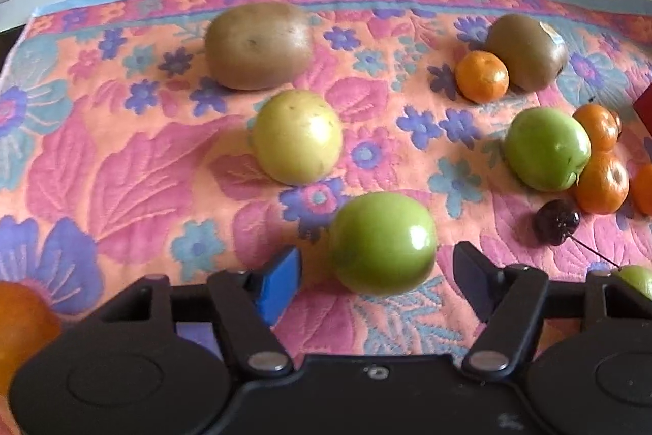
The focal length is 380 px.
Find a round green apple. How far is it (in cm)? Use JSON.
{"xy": [382, 242], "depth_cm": 14.9}
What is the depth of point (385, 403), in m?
0.05
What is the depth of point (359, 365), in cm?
6.1
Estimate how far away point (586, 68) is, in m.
0.32
